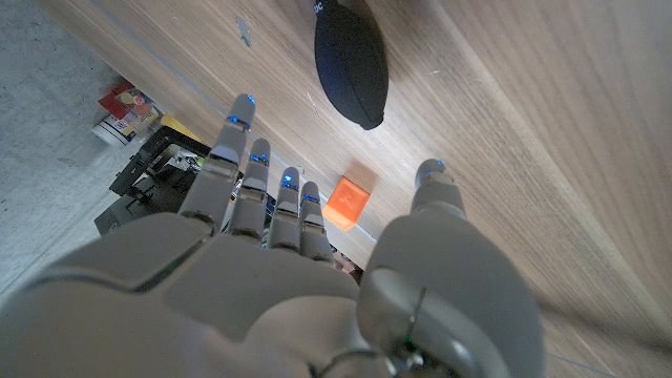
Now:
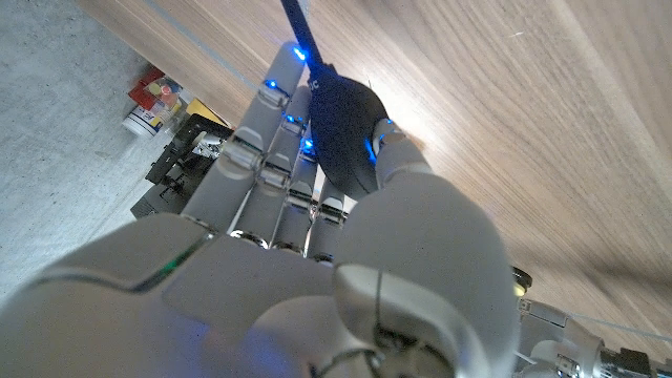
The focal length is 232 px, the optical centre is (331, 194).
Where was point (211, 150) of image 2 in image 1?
[189, 163]
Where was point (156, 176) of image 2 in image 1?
[121, 187]
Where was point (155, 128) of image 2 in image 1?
[128, 138]
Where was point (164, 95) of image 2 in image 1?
[136, 105]
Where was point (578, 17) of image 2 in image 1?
[482, 62]
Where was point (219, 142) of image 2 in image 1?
[196, 155]
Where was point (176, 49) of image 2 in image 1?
[139, 62]
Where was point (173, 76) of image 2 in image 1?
[143, 89]
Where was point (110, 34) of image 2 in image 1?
[81, 41]
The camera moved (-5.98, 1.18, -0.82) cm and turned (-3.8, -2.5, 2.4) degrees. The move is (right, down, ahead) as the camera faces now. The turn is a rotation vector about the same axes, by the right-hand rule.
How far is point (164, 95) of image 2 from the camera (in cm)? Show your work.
Same point in image 1: (136, 105)
Lens distortion: small, but non-square pixels can throw off triangulation
Estimated depth ~ 80.9 cm
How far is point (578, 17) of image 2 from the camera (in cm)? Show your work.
Same point in image 1: (482, 62)
Lens distortion: small, but non-square pixels can throw off triangulation
Estimated depth ~ 15.7 cm
